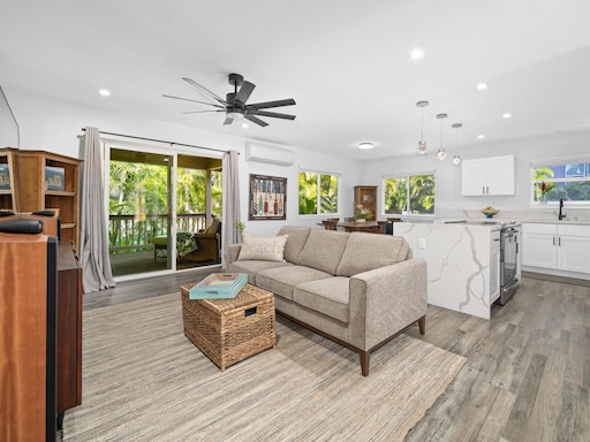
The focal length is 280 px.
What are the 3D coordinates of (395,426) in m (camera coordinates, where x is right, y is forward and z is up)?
(0.53, 1.43, -1.07)

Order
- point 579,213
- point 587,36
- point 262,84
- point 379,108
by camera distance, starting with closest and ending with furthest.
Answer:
point 587,36 < point 262,84 < point 379,108 < point 579,213

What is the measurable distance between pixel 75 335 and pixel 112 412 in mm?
508

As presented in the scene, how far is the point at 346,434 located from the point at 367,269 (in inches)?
51.6

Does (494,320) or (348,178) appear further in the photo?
(348,178)

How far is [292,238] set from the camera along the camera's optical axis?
3.62m

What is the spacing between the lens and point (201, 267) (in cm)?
525

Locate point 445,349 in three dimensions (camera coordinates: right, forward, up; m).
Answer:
(1.21, 2.15, -1.02)

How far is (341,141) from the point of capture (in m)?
5.63

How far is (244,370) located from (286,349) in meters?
0.37

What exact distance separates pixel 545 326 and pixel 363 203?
5.24 metres

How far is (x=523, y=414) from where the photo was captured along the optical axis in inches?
57.4

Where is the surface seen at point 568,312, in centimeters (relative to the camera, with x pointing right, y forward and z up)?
(297, 279, -99)

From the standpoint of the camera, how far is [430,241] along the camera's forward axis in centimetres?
308

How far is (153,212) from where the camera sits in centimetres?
477

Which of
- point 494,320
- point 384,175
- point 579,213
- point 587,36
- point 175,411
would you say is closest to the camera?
point 175,411

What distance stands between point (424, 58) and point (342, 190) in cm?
513

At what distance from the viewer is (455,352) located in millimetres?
2094

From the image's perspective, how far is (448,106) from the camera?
352 centimetres

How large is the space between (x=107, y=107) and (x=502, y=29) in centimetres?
464

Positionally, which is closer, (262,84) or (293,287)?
(293,287)

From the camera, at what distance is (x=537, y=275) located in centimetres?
433

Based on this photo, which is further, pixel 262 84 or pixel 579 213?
pixel 579 213
